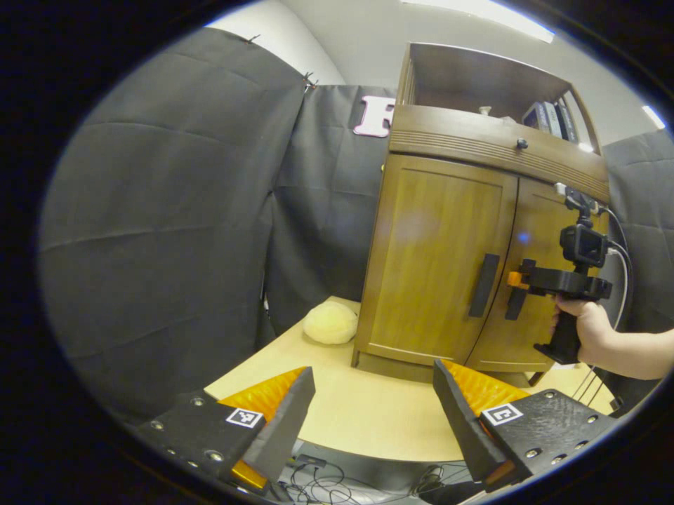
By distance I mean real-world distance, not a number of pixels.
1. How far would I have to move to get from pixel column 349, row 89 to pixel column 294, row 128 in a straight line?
I get 41.7 cm.
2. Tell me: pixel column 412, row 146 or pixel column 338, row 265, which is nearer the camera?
I'd say pixel column 412, row 146.
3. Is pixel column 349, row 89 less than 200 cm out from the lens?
Yep
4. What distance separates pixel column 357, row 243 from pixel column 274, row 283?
My estimate is 49.3 cm.
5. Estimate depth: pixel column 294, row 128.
Somewhere near 101.5 cm.
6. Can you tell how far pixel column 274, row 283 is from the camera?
The camera is 113.1 cm from pixel column 274, row 283.
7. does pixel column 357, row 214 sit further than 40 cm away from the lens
Yep
